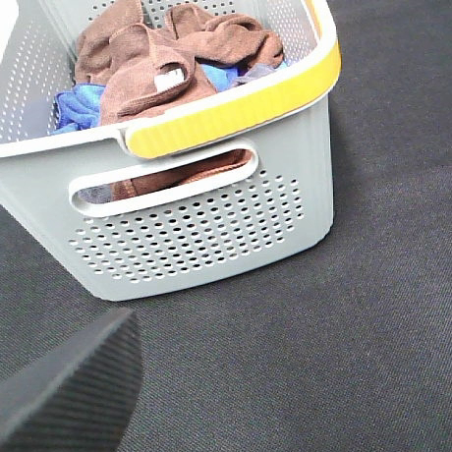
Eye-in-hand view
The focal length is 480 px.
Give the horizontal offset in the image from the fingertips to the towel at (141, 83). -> Left 0.143 metres.
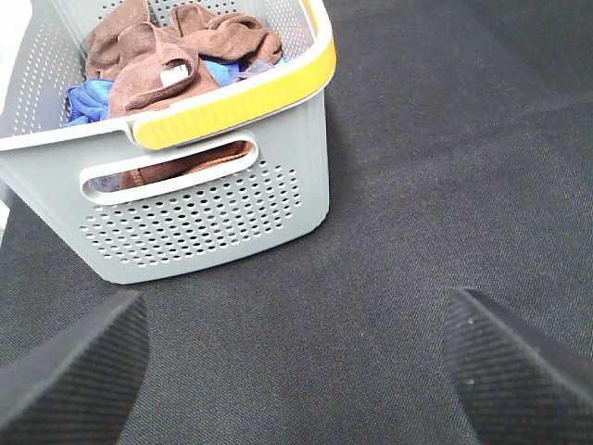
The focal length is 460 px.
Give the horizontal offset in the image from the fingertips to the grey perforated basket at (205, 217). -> Left 0.068 metres.
